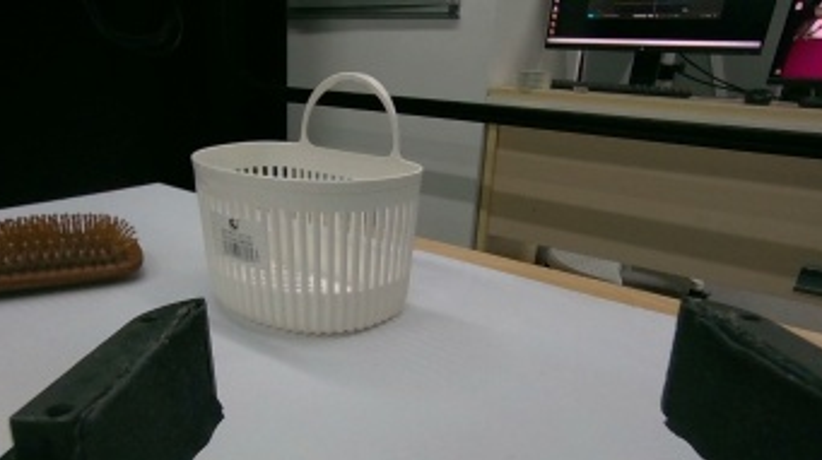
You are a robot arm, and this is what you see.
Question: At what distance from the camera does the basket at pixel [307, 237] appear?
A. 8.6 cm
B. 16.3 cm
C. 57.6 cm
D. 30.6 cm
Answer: D

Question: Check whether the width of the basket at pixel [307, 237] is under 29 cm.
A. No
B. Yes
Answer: B

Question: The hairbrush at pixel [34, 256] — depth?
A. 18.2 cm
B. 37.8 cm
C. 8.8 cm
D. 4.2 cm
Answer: B

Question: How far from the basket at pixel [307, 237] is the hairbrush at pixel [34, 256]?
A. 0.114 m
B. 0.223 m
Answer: B

